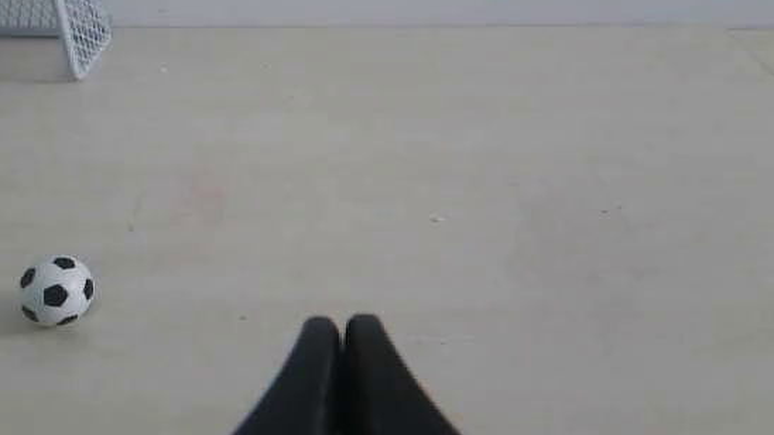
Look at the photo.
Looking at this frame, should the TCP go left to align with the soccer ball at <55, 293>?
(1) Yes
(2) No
(1) Yes
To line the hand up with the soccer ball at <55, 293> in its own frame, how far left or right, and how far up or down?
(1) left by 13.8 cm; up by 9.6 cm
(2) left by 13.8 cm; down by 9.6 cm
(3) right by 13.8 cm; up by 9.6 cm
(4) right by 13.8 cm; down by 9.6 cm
(2) left by 13.8 cm; down by 9.6 cm
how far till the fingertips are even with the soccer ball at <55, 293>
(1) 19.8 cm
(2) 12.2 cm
(1) 19.8 cm
